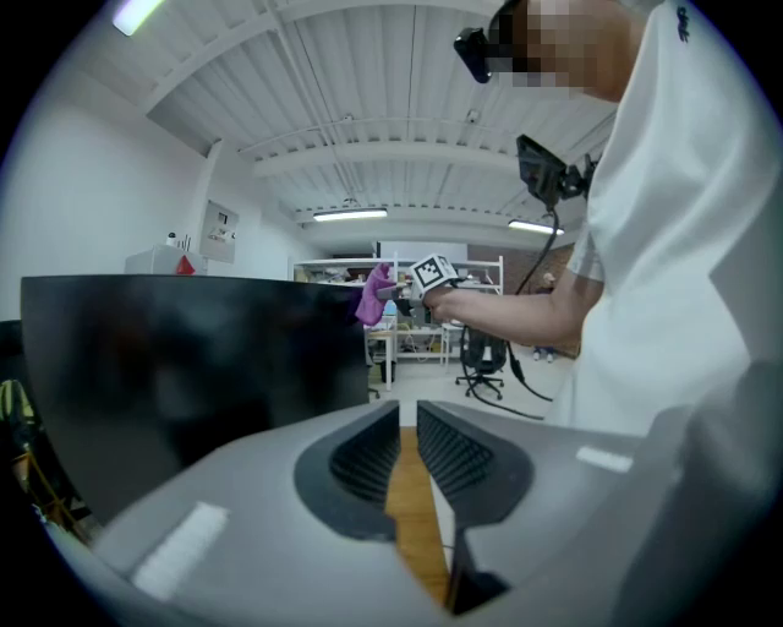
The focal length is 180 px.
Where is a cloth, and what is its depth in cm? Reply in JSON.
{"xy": [371, 307], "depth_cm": 46.2}
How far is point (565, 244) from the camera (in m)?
3.01
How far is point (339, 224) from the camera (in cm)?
327.2
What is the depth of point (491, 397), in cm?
178.5
